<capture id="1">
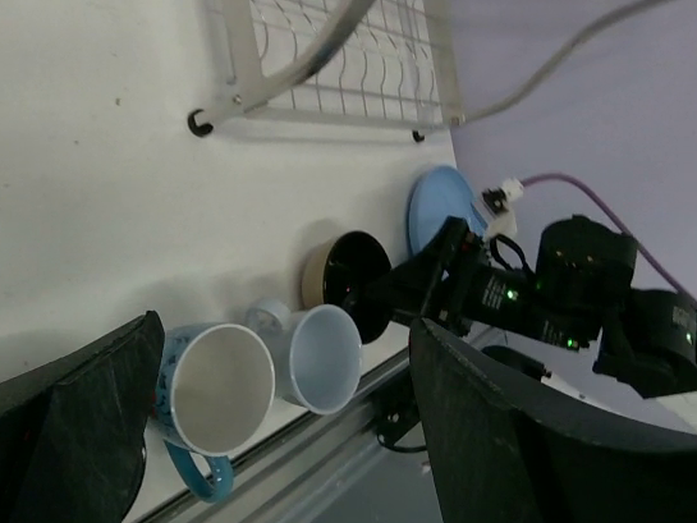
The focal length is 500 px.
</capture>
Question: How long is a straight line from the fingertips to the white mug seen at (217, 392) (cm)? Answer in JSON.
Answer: {"answer_cm": 23.1}

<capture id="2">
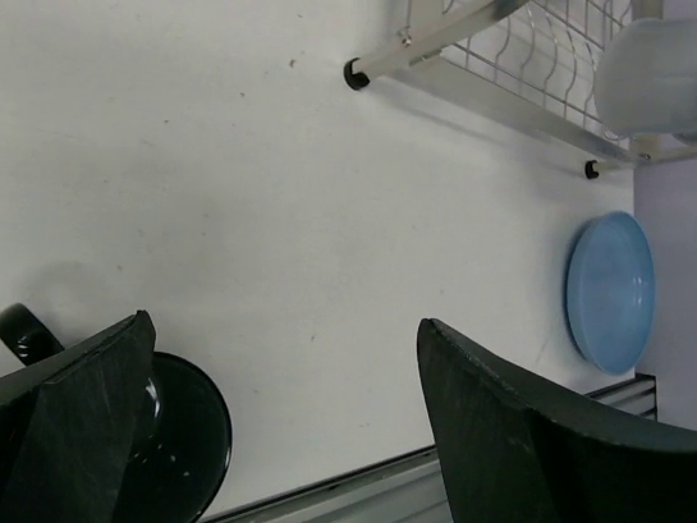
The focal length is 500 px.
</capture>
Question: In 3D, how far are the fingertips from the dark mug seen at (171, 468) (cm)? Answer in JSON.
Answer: {"answer_cm": 14.1}

